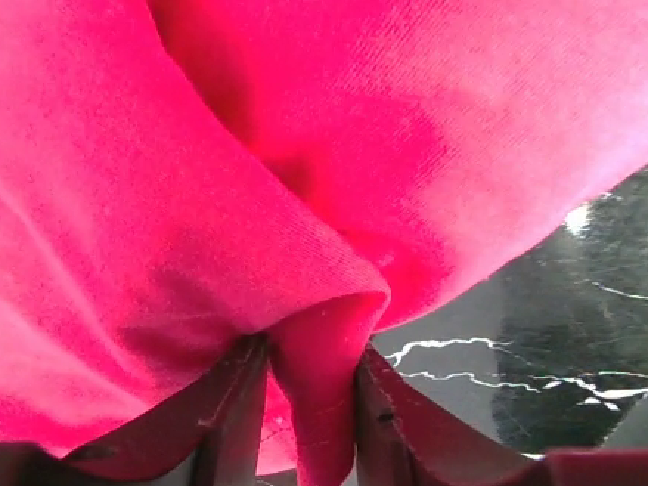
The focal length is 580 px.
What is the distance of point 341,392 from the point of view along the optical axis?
0.13 meters

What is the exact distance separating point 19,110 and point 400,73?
0.07 m

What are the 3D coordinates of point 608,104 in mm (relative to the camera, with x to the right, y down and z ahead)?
(47, -23, 97)

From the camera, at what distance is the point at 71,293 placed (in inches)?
4.96

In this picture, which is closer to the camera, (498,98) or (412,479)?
(412,479)

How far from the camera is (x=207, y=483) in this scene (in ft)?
0.23

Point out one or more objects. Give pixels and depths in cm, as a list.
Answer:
- red cloth [279, 95]: 10.3 cm

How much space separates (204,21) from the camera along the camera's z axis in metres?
0.10

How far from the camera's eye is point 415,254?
115 millimetres

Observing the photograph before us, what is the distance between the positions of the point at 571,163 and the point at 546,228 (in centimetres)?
1.7

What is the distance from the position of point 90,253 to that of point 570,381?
125mm

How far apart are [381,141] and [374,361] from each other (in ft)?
0.16

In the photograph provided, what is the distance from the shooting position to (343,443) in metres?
0.14

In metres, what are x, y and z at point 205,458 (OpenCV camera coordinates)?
(-0.015, 0.028, 0.072)

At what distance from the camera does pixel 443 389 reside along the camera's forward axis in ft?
0.52

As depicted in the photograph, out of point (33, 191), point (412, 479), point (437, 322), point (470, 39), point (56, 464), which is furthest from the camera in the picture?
point (437, 322)

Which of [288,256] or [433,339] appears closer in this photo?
[288,256]

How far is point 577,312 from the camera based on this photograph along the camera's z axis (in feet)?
0.45
